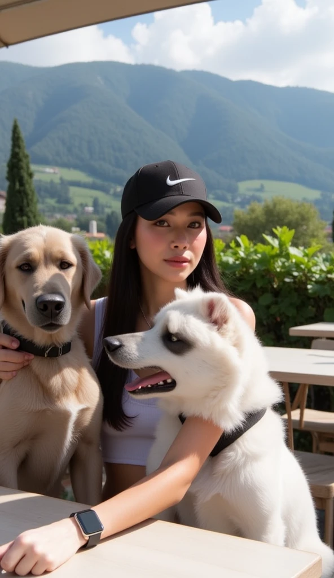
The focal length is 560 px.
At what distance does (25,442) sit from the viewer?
215 cm

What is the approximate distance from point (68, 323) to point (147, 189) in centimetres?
66

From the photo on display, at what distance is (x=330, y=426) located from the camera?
4113 mm

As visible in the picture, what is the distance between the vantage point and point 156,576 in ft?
3.58

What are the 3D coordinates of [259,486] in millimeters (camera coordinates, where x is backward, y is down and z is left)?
(-1715, 605, -282)

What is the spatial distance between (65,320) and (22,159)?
38969mm

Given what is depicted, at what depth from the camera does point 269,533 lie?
174 centimetres

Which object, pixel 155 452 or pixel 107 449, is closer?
pixel 155 452

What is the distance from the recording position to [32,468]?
7.33 feet

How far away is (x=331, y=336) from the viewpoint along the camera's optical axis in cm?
467

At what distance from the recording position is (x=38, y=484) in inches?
90.2

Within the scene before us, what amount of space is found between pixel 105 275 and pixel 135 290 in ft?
15.3

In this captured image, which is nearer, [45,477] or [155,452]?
[155,452]

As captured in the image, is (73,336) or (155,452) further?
(73,336)

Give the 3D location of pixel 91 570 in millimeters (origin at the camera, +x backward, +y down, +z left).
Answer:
(-1132, 569, 152)

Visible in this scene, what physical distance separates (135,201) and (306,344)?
3.91 meters

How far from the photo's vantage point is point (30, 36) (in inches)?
149

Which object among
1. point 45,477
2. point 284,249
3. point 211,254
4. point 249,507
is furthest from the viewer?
point 284,249

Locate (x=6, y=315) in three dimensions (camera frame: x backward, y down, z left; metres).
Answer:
(-2.40, 0.11, 0.69)

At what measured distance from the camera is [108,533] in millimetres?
1280

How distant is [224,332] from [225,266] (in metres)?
4.48

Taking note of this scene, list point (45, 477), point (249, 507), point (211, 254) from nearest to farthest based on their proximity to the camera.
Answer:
point (249, 507) < point (45, 477) < point (211, 254)

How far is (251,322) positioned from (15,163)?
39168mm
